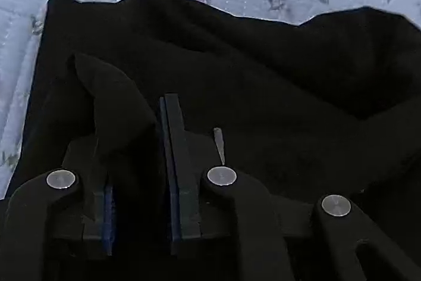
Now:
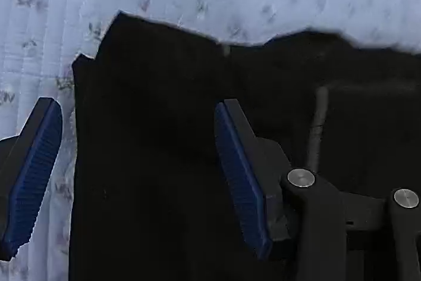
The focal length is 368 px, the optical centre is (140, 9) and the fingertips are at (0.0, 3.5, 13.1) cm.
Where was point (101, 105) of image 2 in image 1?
[78, 63]
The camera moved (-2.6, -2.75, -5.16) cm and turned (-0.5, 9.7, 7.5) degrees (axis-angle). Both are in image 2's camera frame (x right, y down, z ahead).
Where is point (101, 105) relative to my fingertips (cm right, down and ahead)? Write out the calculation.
Match in image 1: (78, 63)
Lens distortion: small
With the camera's turn undone = (78, 63) rotated by (0.5, -9.7, -7.5) degrees = (20, 74)
Disparity in x = 20 − 101 = -81 px
Pixels from centre = 20 − 140 = -120 px
Depth = (focal length × move right − pixels from centre × move ahead) ÷ disparity = (368 × (-2.6) − (-120) × (-5.16)) ÷ (-81) = (-956.8 − 619.2) ÷ (-81) = -1576 ÷ (-81) = 19.5 cm
Right of the camera = (x − centre x) × depth ÷ focal length = (101 − 140) × 19.5 ÷ 368 = -2.1 cm
Down from the camera = (y − centre y) × depth ÷ focal length = (105 − 9) × 19.5 ÷ 368 = 5.1 cm
Offset = (right, down, depth) − fingertips = (-2.1, 5.1, 19.5) − (0.0, 3.5, 13.1) = (-2.1, 1.6, 6.4) cm
Would closing now pinch that exact spot? no
